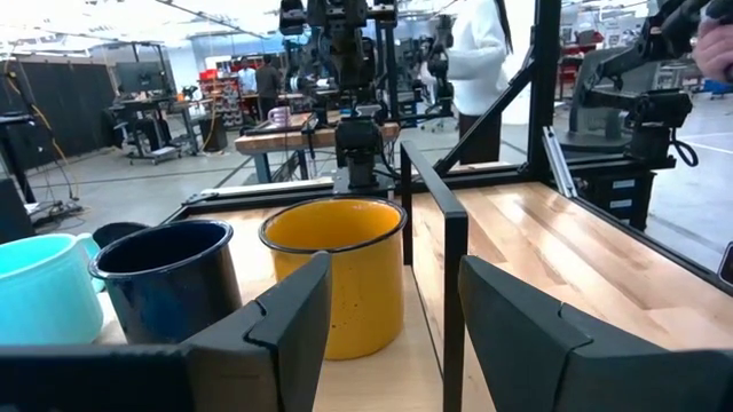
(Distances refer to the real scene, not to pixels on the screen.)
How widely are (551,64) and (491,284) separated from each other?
769 mm

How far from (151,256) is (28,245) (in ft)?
0.373

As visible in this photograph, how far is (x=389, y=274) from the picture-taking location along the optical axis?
0.289 meters

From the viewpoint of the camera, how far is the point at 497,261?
0.468 meters

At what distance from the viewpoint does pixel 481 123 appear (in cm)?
75.6

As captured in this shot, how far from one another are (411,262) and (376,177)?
0.336 meters

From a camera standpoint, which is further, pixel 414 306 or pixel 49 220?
pixel 49 220

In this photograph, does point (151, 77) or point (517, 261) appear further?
point (151, 77)

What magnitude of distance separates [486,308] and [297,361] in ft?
0.144

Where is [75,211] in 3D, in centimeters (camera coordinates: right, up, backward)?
(-262.7, -1.8, -327.5)

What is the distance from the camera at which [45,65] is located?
3.995 meters

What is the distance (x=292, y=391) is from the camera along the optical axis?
7.1cm

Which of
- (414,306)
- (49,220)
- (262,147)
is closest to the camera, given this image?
(414,306)

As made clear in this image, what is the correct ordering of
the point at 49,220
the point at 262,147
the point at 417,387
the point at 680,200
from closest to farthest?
the point at 417,387 < the point at 262,147 < the point at 680,200 < the point at 49,220

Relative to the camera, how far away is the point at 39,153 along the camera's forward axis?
3.871 m

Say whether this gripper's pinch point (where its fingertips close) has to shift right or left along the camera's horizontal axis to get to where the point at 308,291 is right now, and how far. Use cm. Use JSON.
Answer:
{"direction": "left", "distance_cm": 2.3}

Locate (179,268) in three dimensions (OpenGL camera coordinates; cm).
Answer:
(-13.1, -4.1, -25.5)

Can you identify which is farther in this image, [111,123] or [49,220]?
[111,123]

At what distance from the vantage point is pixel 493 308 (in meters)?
0.082

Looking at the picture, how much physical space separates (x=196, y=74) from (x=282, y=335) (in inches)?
204.26

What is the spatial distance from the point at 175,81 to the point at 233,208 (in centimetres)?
451.5

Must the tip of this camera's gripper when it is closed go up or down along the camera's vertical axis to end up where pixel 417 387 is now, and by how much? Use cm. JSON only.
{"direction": "down", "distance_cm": 11.4}

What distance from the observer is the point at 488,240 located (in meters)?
0.526

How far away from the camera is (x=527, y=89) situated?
76.5 cm

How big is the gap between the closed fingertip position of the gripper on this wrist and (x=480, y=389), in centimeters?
22.0

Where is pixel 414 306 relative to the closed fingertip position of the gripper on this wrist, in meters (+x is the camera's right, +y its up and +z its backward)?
(0.035, -0.079, -0.265)

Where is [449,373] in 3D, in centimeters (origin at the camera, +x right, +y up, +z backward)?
(4.5, -9.3, -20.9)
